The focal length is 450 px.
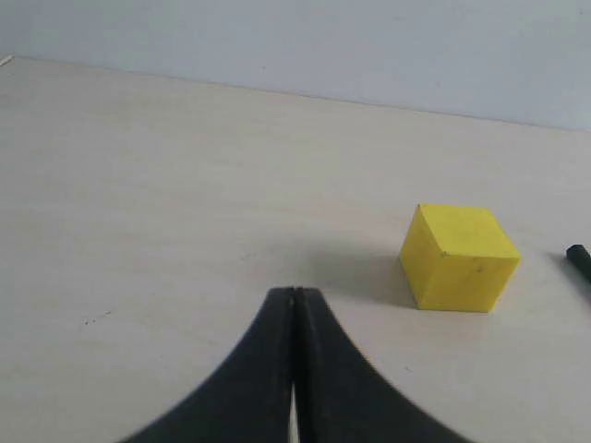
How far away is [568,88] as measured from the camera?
2.185 ft

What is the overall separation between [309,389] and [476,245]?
0.287 m

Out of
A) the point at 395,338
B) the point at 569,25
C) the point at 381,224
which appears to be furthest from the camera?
the point at 569,25

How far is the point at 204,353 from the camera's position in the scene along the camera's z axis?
29.9 centimetres

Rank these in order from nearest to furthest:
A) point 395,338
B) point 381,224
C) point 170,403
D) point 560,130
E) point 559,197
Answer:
point 170,403 → point 395,338 → point 381,224 → point 559,197 → point 560,130

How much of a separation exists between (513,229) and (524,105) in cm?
31.0

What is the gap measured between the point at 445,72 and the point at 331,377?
658 mm

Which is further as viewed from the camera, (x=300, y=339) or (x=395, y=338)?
(x=395, y=338)

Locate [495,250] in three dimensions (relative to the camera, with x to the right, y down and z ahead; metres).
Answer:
(0.145, 0.036, 0.328)

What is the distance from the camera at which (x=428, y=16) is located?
613mm

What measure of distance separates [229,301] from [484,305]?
19.6cm

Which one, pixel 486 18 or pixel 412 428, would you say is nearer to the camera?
pixel 412 428

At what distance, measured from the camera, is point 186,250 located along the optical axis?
0.373m

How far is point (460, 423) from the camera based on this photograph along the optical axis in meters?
0.282

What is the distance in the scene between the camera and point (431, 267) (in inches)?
13.12

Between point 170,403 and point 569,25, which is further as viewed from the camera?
point 569,25

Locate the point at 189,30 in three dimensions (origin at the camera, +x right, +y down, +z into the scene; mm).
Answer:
(-145, -238, 640)

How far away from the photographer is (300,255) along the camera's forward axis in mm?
386

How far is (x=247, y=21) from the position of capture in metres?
0.628

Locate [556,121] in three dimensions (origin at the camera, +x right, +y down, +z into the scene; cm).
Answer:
(40.0, -12.1, 69.9)

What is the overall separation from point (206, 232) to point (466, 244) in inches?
8.32

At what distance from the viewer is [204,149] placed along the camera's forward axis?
1.667ft

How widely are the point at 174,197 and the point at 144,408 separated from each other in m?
0.206
